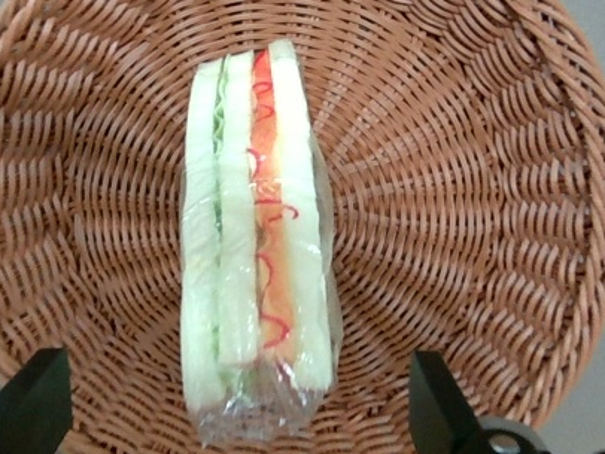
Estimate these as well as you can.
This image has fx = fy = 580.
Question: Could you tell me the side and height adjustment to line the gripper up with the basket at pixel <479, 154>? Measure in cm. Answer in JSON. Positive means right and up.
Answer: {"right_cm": 10.5, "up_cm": 4.2}

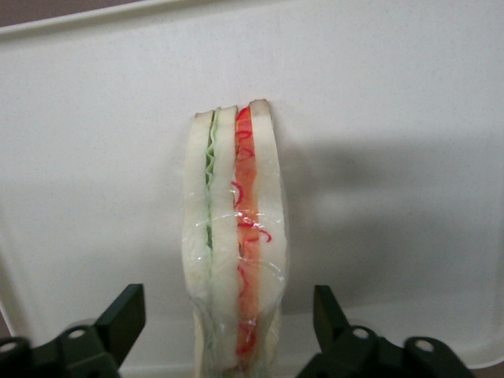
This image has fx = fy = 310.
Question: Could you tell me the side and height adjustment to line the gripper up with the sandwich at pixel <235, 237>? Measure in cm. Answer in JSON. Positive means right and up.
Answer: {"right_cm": 0.4, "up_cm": 3.8}

